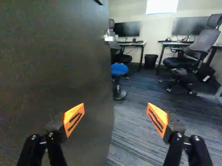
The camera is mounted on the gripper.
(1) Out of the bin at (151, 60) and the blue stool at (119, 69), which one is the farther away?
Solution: It would be the bin.
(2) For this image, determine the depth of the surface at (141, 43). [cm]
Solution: About 221.6 cm from the camera.
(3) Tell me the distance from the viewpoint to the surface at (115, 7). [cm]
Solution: 237.5 cm, roughly.
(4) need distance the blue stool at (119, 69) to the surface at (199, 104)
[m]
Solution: That's roughly 1.387 m.
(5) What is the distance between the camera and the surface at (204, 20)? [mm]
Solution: Maybe 1698 mm.
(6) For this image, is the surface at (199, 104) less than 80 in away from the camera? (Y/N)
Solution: Y
